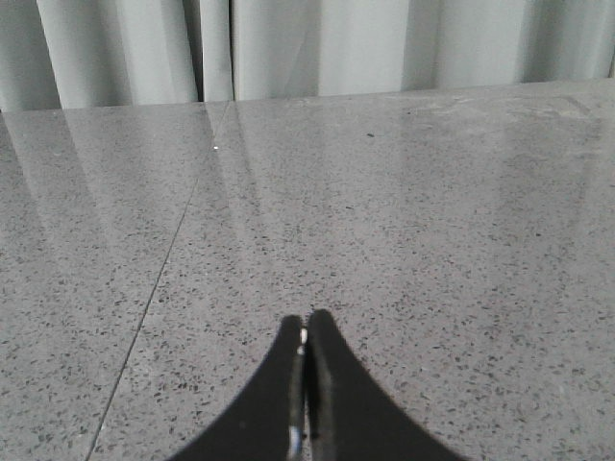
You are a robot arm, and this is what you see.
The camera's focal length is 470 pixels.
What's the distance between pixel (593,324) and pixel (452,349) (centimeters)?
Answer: 7.2 centimeters
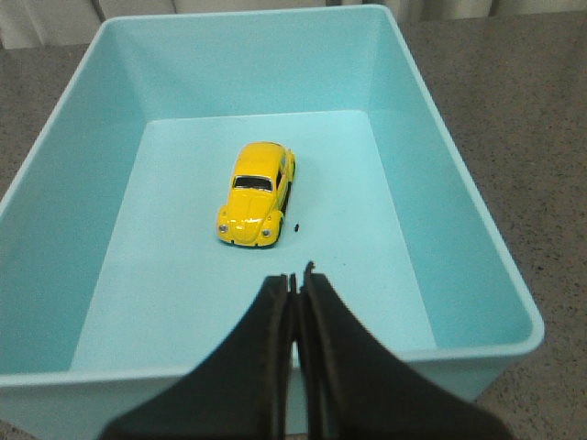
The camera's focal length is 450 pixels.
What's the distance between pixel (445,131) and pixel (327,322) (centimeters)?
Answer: 19.9 centimeters
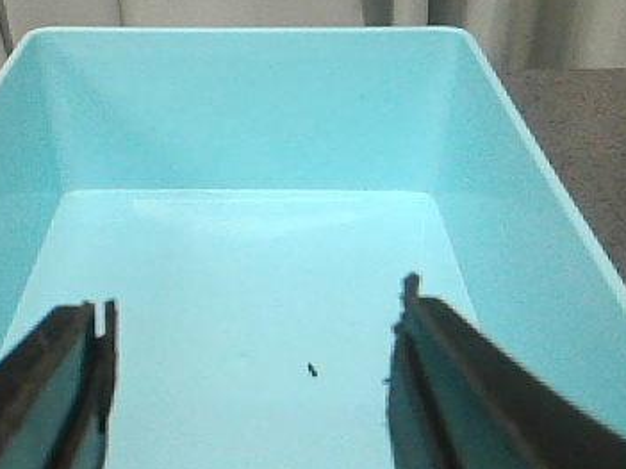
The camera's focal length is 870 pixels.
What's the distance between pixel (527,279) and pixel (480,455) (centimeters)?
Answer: 27.1 centimeters
